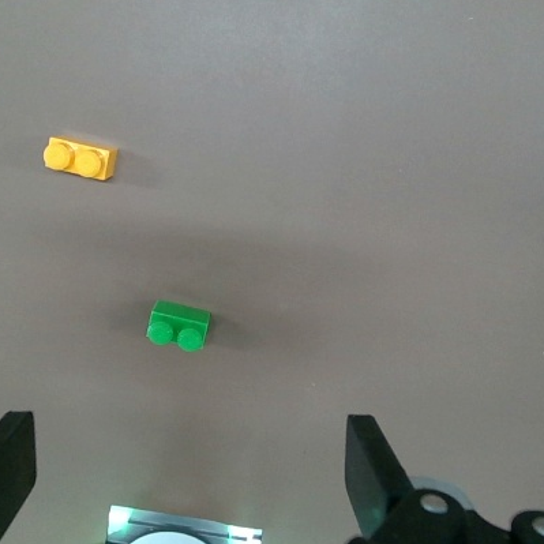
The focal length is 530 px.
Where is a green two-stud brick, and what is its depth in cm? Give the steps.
Position in the image: (177, 323)
Edge pixels: (150, 320), (206, 332)
Size in the image = sqrt((206 - 150)**2 + (332 - 320)**2) = 57 px
True size ~ 6.1 cm
Depth = focal length * true size / size in the image = 530 * 6.1 / 57 = 56.7 cm
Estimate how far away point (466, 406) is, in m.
0.622
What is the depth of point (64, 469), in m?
0.654
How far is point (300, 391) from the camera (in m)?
0.623
